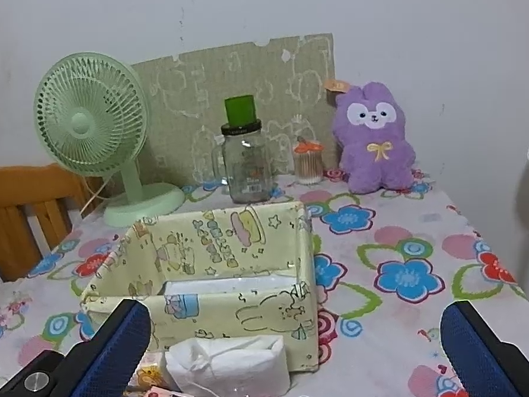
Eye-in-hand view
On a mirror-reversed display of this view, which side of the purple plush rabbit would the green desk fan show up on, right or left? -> Right.
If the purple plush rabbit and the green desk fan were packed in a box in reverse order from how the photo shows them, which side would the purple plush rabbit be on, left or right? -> Left.
